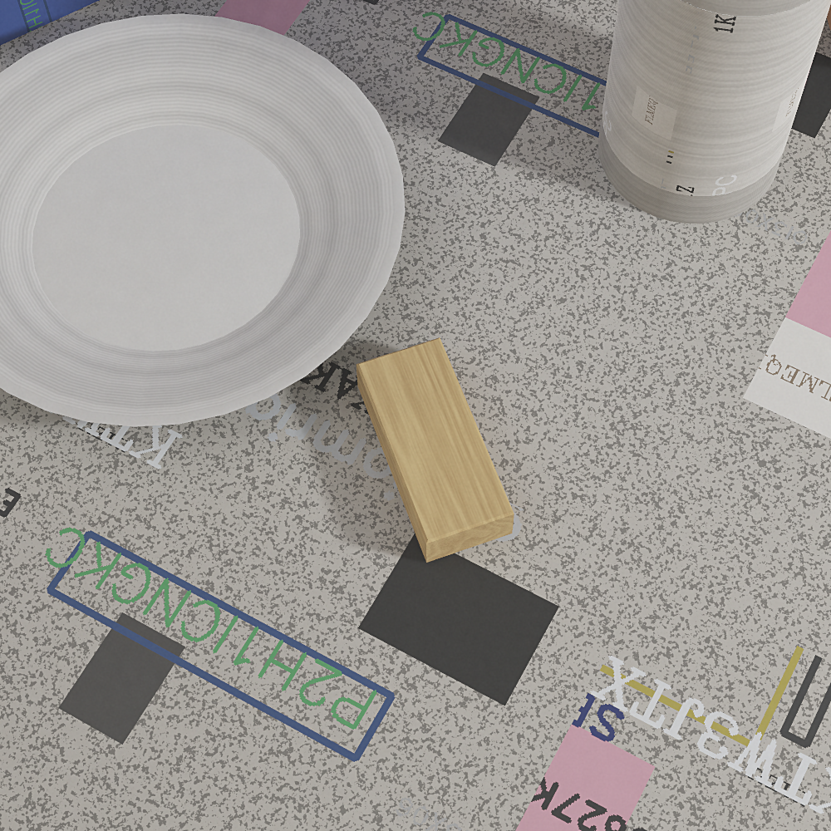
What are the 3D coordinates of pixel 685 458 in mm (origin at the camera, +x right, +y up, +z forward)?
(77, -12, 474)

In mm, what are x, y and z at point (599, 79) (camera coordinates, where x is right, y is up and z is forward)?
(59, 108, 534)

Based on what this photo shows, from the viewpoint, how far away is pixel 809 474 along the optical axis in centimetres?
47.1

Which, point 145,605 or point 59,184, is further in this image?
point 59,184

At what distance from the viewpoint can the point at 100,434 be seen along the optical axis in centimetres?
47.9

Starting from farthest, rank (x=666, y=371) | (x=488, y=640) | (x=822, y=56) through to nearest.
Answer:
(x=822, y=56), (x=666, y=371), (x=488, y=640)

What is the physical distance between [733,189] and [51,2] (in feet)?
0.74

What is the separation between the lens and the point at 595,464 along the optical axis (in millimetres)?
473

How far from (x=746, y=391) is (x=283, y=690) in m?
0.16

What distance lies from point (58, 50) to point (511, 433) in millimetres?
188

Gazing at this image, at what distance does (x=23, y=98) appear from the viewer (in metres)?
0.51

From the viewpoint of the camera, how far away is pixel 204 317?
1.612 ft

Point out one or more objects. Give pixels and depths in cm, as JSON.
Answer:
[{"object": "plate", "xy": [184, 218], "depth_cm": 50.7}]

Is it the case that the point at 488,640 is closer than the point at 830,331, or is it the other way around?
the point at 488,640

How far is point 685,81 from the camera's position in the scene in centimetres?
45.1

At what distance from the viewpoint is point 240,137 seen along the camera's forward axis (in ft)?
1.71

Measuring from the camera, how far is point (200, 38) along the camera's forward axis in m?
0.52

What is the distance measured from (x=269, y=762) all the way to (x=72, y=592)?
0.241 ft
